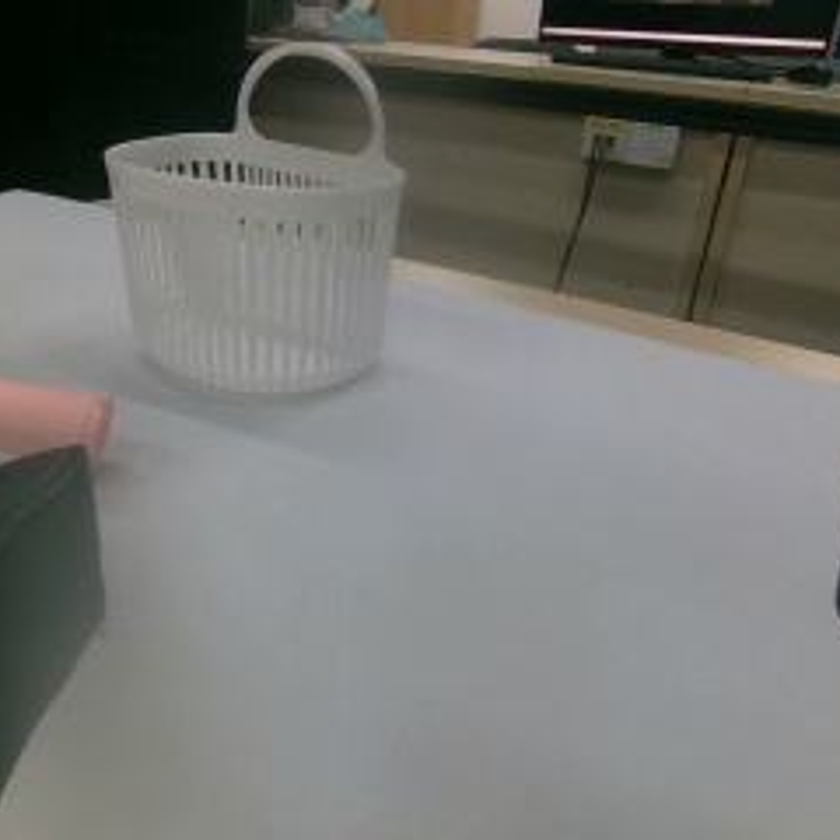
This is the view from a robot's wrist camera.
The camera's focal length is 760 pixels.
Quick check: the basket wider than 6 centimetres? True or false?
Answer:
true
How far away from the viewer does the basket sit? Round it. Say it as you would aloud.
Answer:
thirty centimetres
